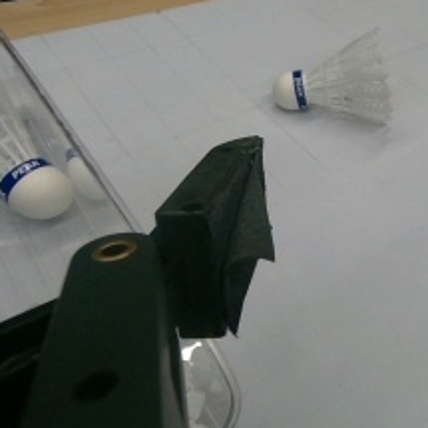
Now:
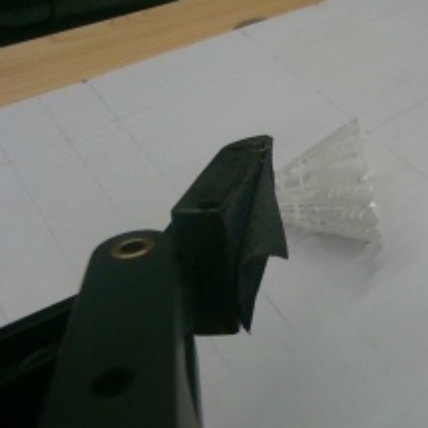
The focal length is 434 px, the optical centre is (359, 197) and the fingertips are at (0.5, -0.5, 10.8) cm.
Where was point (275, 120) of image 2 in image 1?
[307, 48]
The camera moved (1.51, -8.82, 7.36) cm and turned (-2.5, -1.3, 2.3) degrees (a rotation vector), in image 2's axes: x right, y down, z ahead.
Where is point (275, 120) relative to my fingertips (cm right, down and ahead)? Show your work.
Same point in image 1: (307, 48)
Lens distortion: small
Without the rotation = (307, 48) rotated by (2.5, 1.3, -2.3) degrees = (310, 29)
Disparity in y = 29 − 120 = -91 px
Pixels from centre = 29 − 197 = -168 px
Depth = (focal length × move down − pixels from centre × move ahead) ÷ disparity = (434 × (-8.82) − (-168) × 7.36) ÷ (-91) = (-3827.88 − (-1236.48)) ÷ (-91) = -2591.4 ÷ (-91) = 28.5 cm
Right of the camera = (x − centre x) × depth ÷ focal length = (275 − 359) × 28.5 ÷ 434 = -5.5 cm
Down from the camera = (y − centre y) × depth ÷ focal length = (120 − 197) × 28.5 ÷ 434 = -5.1 cm
Offset = (right, down, depth) − fingertips = (-5.5, -5.1, 28.5) − (0.5, -0.5, 10.8) = (-6.0, -4.6, 17.7) cm
Would the fingertips close on that exact spot? no
